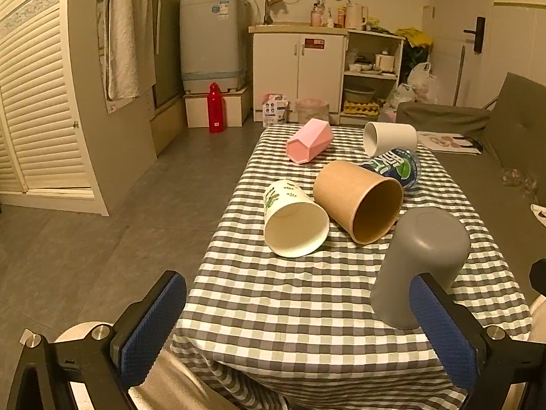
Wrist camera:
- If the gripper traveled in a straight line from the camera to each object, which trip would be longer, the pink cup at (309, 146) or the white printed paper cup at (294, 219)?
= the pink cup
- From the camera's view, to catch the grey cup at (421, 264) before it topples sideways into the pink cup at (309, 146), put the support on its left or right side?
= left
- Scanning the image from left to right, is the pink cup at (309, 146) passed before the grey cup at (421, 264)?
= yes
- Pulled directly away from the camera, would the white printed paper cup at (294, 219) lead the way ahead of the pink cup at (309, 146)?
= no
